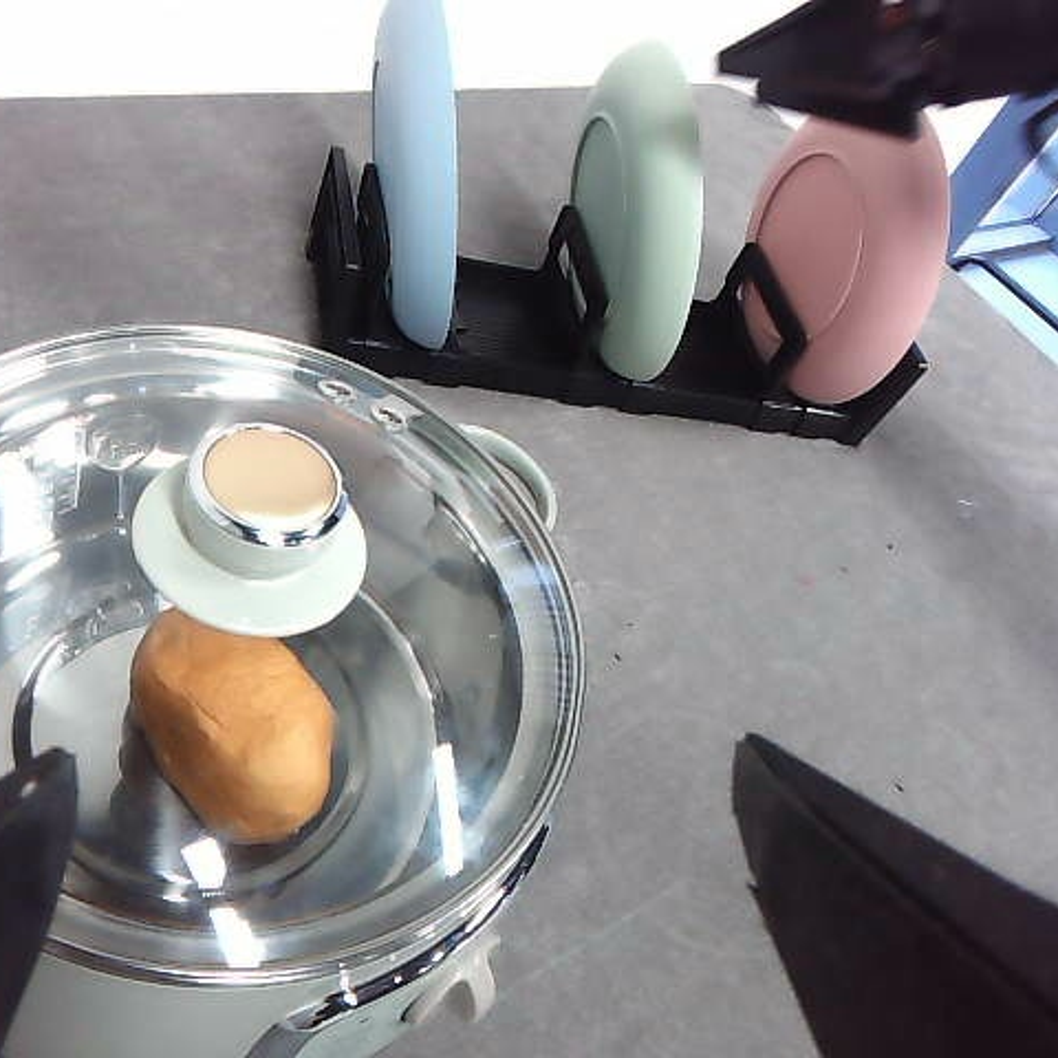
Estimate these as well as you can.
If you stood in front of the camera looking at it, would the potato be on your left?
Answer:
no
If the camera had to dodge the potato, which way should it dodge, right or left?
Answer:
right
